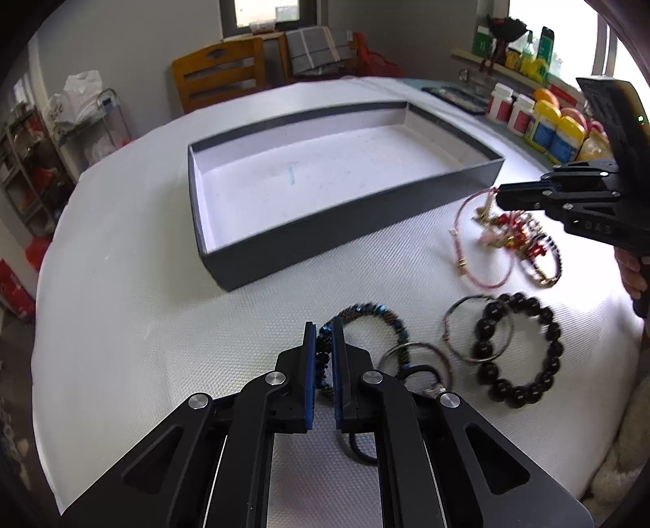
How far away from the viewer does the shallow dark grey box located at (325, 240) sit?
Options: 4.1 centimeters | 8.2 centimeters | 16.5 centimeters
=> 16.5 centimeters
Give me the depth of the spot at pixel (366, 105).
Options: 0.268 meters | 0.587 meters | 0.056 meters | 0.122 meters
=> 0.268 meters
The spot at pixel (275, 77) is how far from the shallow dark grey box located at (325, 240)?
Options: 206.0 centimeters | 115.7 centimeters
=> 115.7 centimeters
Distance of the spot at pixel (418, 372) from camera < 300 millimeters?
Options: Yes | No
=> Yes
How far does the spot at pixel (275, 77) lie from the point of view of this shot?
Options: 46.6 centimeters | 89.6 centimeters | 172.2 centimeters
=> 89.6 centimeters
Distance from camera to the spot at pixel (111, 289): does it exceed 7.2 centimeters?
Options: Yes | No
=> Yes
